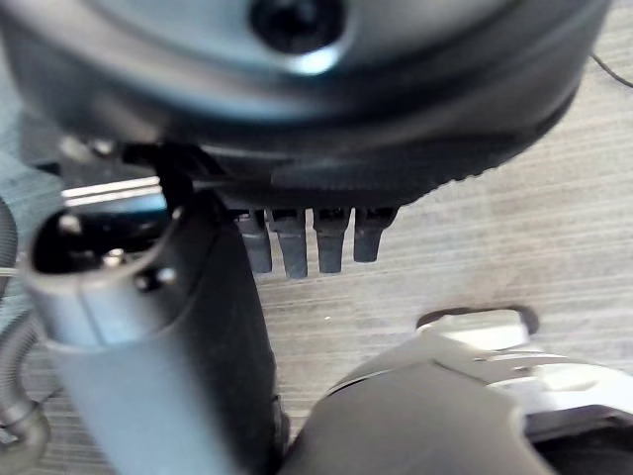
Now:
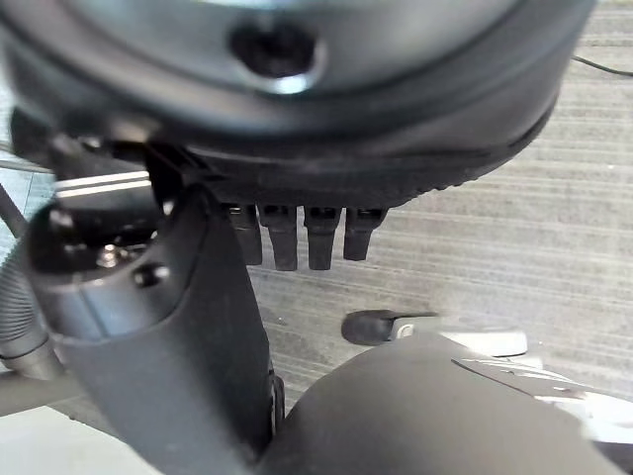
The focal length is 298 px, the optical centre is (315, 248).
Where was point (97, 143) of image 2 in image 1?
moved
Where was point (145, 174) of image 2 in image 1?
moved
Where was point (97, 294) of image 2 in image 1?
moved
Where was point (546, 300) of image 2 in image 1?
[458, 290]
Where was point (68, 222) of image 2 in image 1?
on the gripper
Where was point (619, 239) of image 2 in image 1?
[502, 225]
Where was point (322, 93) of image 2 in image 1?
moved
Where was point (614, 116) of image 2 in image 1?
hidden
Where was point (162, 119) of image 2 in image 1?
on the gripper
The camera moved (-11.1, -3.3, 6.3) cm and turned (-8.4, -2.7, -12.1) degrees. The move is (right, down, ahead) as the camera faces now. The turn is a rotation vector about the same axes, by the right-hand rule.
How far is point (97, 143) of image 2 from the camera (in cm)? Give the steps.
Same point in image 1: it moved, so can't triangulate
Depth by eye ≈ 5.0 cm
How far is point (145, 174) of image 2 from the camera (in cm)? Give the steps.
Same point in image 1: it moved, so can't triangulate
Depth by eye ≈ 5.1 cm
